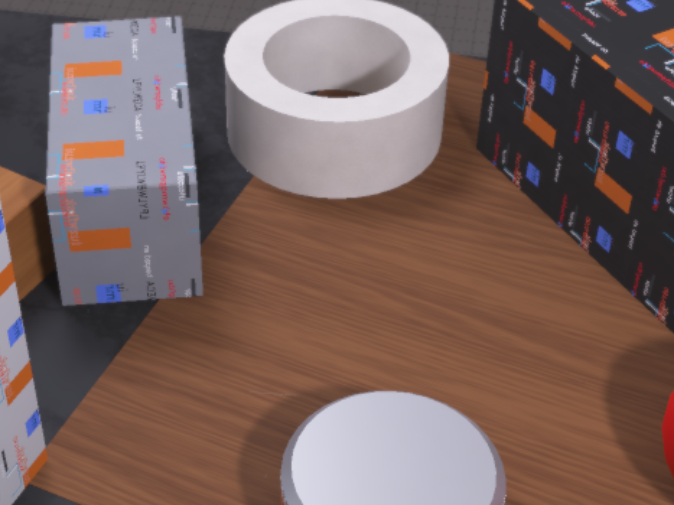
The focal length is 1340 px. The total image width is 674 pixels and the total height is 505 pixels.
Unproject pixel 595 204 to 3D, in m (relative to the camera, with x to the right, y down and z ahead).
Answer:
(0.120, -0.023, 0.635)

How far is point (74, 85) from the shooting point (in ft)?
2.066

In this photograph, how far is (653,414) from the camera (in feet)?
1.899

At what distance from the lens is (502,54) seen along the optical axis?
66.1cm

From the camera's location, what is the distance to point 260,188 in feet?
2.246

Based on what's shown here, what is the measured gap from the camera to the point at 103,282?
0.609 m

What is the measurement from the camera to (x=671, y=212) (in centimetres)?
58.7

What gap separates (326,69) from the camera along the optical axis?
742mm

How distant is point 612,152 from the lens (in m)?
0.610

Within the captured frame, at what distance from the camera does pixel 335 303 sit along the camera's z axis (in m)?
0.623
